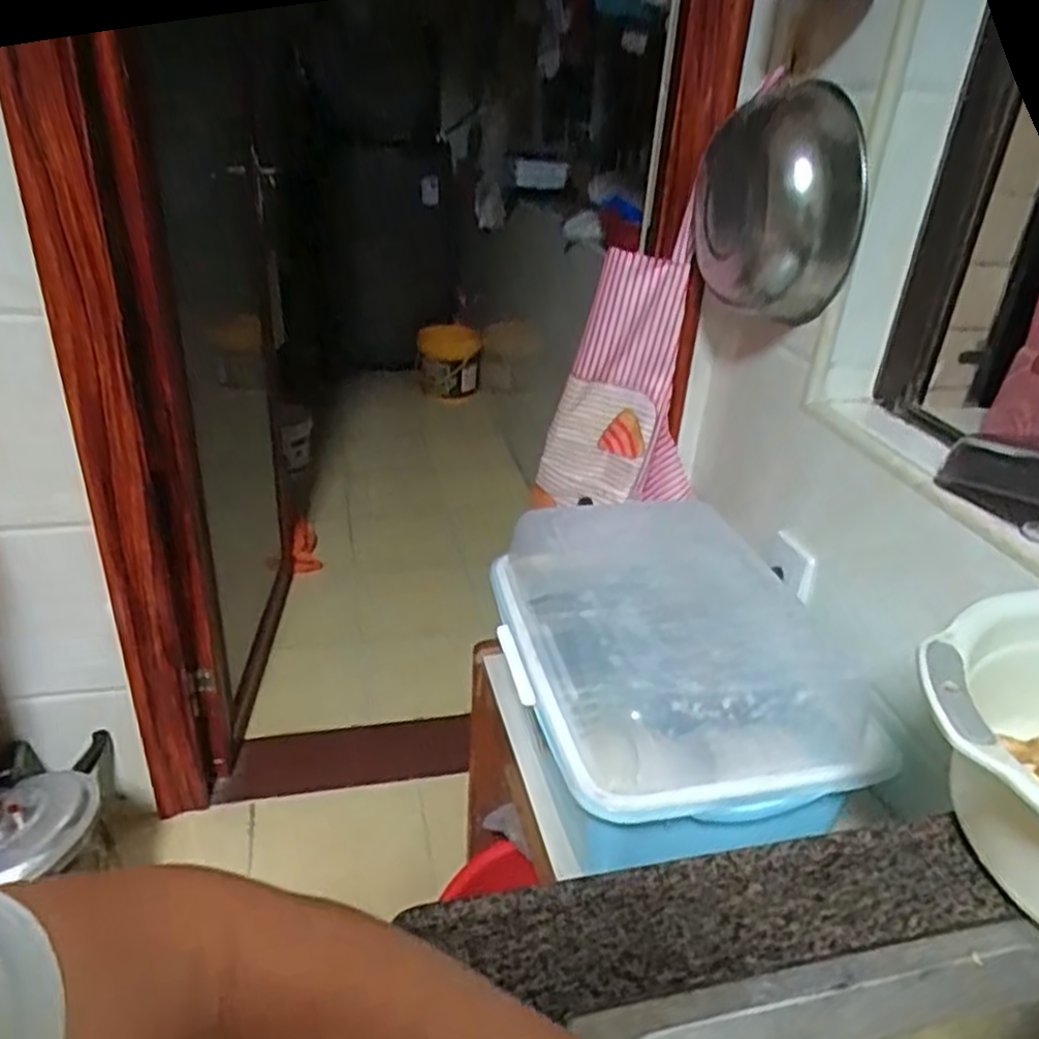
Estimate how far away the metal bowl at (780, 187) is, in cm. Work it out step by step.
Edges: (782, 79), (782, 324)
Physical span ≈ 28.5 cm
Apparent span = 324 − 79 = 245 px
Focal length ≈ 790 px
Distance from the camera = focal length × physical span ÷ apparent span = 790 × 28.5 ÷ 245 = 91.9 cm
